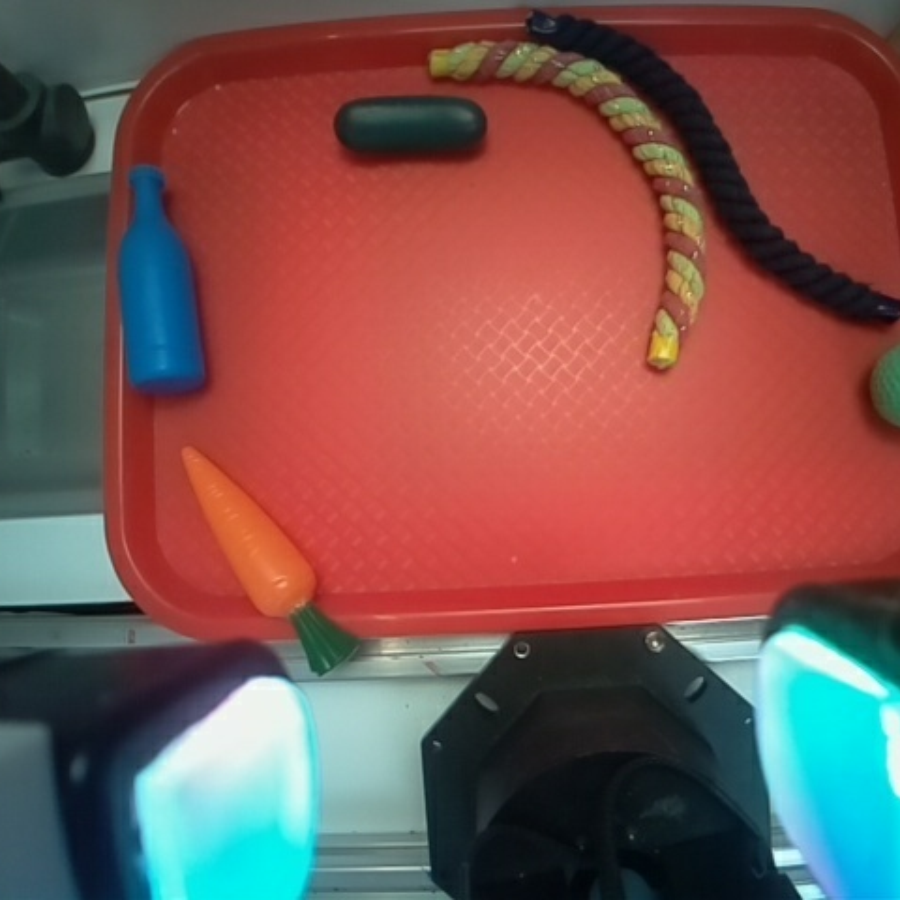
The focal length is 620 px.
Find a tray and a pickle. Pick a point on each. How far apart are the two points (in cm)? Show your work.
Tray: at (535, 469), depth ≈ 29.5 cm
Pickle: at (413, 130), depth ≈ 29.1 cm
Offset in the image plane ≈ 17.3 cm
Depth offset = 29.5 - 29.1 = 0.4 cm
Distance = √(offset in the image plane² + depth offset²) = √(17.3² + 0.4²) = 17.3 cm
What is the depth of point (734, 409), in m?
0.301
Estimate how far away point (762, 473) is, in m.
0.299
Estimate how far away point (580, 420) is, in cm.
29.8
